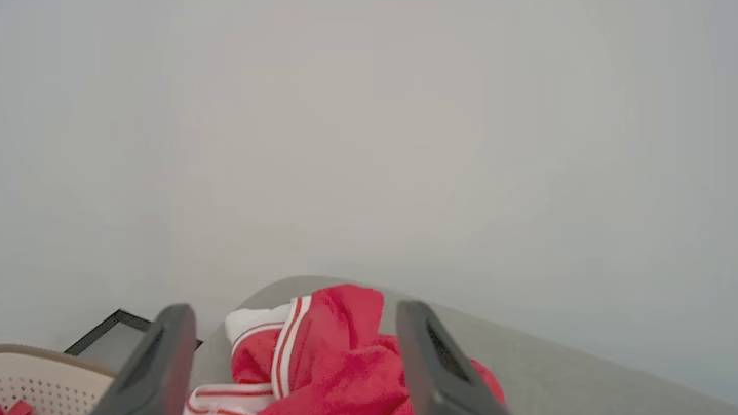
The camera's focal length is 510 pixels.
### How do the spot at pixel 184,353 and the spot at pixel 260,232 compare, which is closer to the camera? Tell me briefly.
Closer: the spot at pixel 184,353

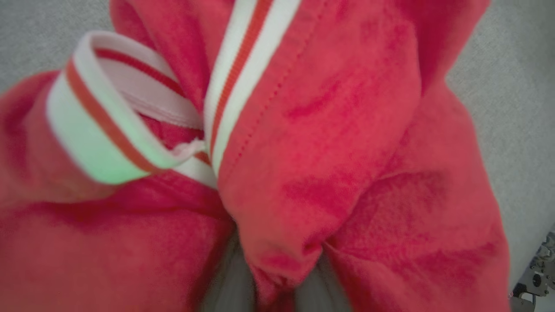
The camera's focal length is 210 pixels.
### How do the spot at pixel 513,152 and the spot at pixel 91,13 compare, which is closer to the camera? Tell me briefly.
Closer: the spot at pixel 91,13

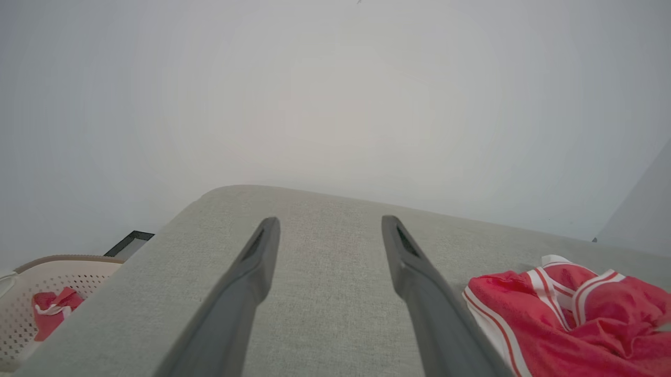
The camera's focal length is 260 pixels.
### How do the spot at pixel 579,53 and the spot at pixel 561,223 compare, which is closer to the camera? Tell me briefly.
Closer: the spot at pixel 579,53

